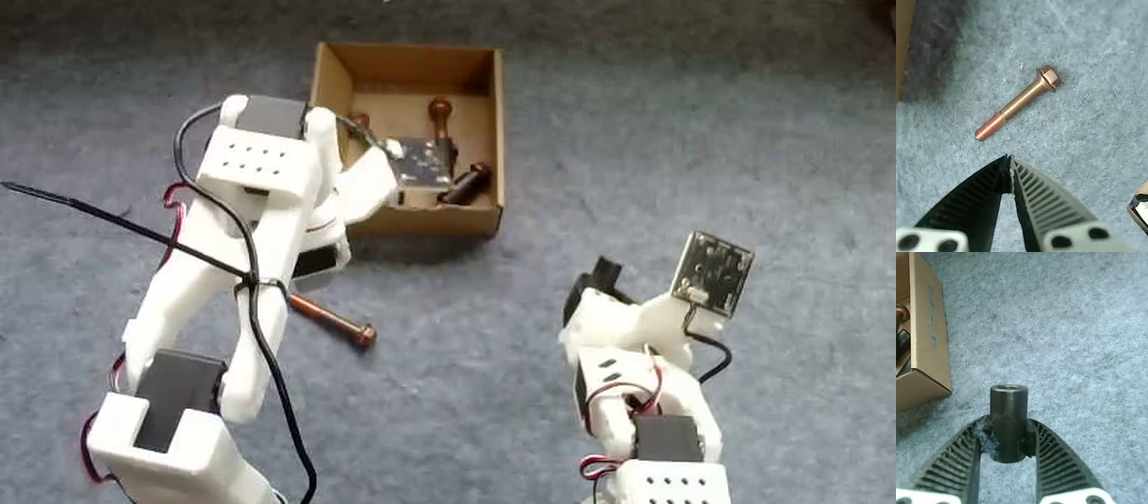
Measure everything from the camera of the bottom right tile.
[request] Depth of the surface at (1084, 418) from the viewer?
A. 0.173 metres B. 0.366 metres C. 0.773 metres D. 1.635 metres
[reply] A. 0.173 metres
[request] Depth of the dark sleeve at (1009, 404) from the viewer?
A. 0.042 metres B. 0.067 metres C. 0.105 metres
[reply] C. 0.105 metres
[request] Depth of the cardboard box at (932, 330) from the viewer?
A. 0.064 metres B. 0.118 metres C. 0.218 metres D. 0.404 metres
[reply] C. 0.218 metres
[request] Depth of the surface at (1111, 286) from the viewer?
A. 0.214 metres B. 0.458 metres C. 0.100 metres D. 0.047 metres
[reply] A. 0.214 metres
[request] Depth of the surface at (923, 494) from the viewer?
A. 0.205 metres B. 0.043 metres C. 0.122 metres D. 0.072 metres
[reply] D. 0.072 metres
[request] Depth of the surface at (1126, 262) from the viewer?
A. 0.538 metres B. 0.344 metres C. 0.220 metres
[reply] C. 0.220 metres
